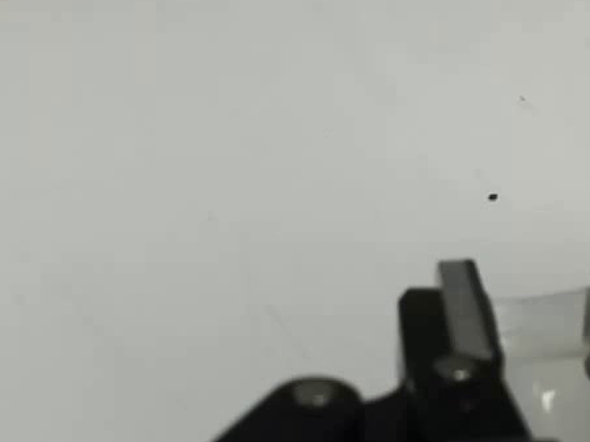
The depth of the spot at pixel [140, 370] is 323 mm.
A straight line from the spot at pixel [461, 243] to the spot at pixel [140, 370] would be 115 mm long.
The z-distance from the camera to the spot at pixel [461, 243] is 323 mm.
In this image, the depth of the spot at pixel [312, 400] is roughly 118 mm.
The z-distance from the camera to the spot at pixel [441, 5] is 345 mm.
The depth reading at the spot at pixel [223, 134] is 342 mm.
